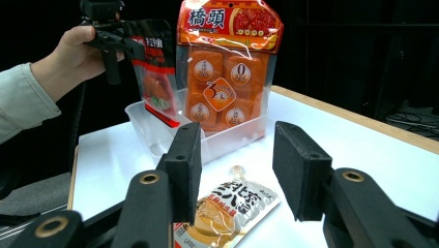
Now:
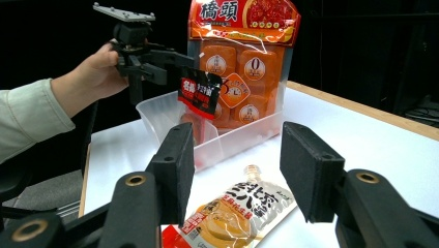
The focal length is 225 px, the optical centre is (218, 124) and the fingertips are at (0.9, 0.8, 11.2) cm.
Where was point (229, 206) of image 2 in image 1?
[214, 204]
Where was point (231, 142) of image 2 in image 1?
[217, 143]
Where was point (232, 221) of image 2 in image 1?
[217, 218]
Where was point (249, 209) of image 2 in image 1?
[233, 207]
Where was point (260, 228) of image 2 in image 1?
[243, 225]
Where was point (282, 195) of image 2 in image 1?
[265, 193]
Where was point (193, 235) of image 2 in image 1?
[180, 232]
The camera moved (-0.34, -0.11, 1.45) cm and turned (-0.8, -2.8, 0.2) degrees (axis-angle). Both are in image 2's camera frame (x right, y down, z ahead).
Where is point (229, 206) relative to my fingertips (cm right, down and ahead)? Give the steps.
In image 1: (214, 204)
Lens distortion: small
Without the rotation = (214, 204) rotated by (0.8, 2.8, -0.2) degrees = (225, 200)
Disparity in y = 200 - 206 = -6 px, too small to triangulate
Depth by eye ≈ 26.5 cm
Right of the camera = (x - centre x) × depth / focal length = (229 - 218) × 26.5 / 225 = 1.3 cm
Down from the camera = (y - centre y) × depth / focal length = (206 - 124) × 26.5 / 225 = 9.7 cm
From the fingertips = (right, down, depth) - fingertips = (1.3, 9.7, 26.5) - (0.9, 0.8, 11.2) = (0.4, 8.9, 15.3) cm
Between the fingers? no
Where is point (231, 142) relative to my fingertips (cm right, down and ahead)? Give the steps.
In image 1: (217, 143)
Lens distortion: small
Without the rotation = (217, 143) rotated by (0.8, 2.8, -0.2) degrees = (228, 140)
Disparity in x = 228 - 231 = -3 px, too small to triangulate
Depth by eye ≈ 35.6 cm
Right of the camera ≈ 2.0 cm
Down from the camera ≈ 2.7 cm
From the fingertips = (right, down, depth) - fingertips = (2.0, 2.7, 35.6) - (0.9, 0.8, 11.2) = (1.1, 1.9, 24.4) cm
Between the fingers? no
